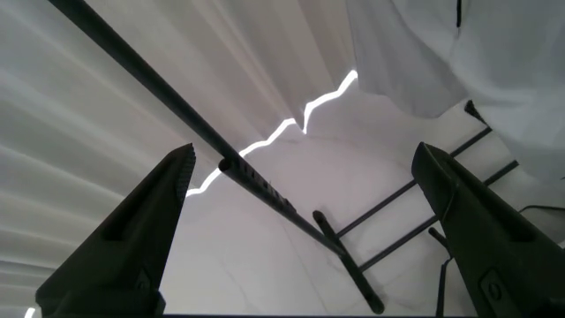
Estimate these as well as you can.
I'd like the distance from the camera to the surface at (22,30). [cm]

I'd estimate 73.2 centimeters.

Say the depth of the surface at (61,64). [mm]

I'd say 822 millimeters.

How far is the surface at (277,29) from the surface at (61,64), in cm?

About 70.4 centimeters.

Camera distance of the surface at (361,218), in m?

The camera is 1.062 meters from the surface at (361,218).

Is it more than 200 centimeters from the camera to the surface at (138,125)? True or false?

false

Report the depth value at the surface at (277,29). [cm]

I'd estimate 105.7 centimeters.

